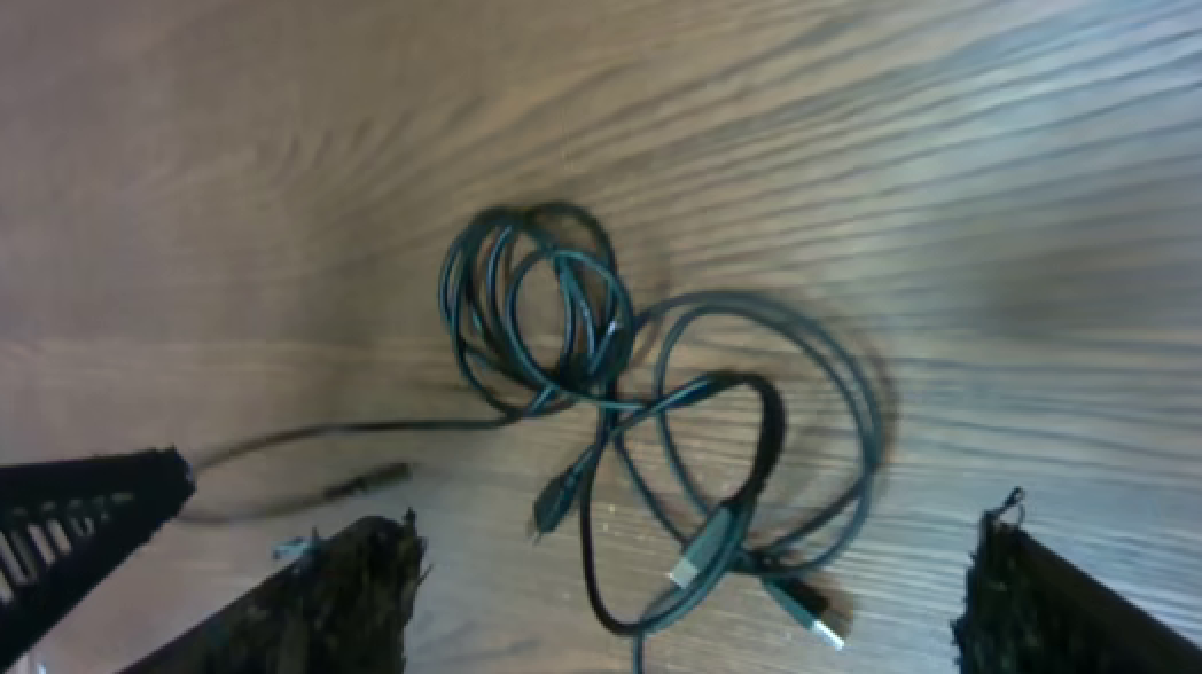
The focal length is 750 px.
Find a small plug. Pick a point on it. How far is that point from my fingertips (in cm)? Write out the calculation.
Where the fingertips would meet: at (698, 558), depth ≈ 9.5 cm
Small plug: at (801, 599), depth ≈ 31.5 cm
Ahead = object depth − fingertip depth = 31.5 − 9.5 = 22.0 cm
Right of the fingertips ≈ 4.3 cm
Down from the fingertips ≈ 9.9 cm
Distance = √(ahead² + right² + down²) = √(22.0² + 4.3² + 9.9²) = 24.5 cm
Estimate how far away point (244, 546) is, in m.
0.518
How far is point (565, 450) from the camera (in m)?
0.366
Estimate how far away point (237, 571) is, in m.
0.528
